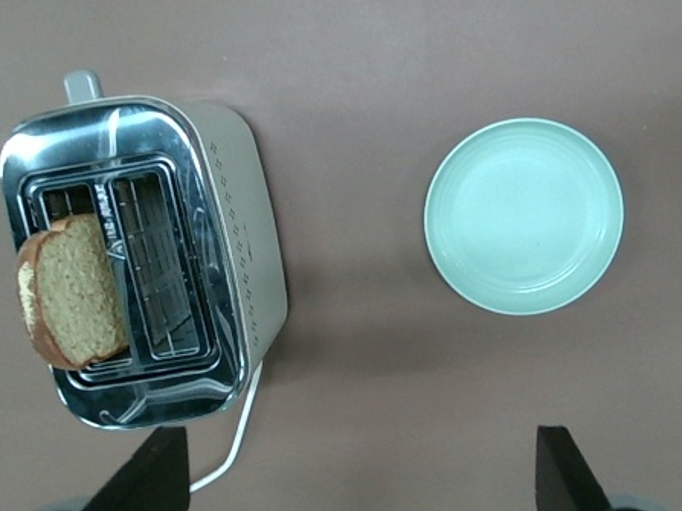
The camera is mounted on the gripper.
Trimming the image from the bottom edge upward, which of the toaster at pixel (168, 174) or the slice at pixel (69, 299) stays visible longer? Answer in JSON. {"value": "the toaster"}
To tow the slice at pixel (69, 299) toward the nearer side edge of the picture, do you pull it left? Answer in JSON. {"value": "yes"}
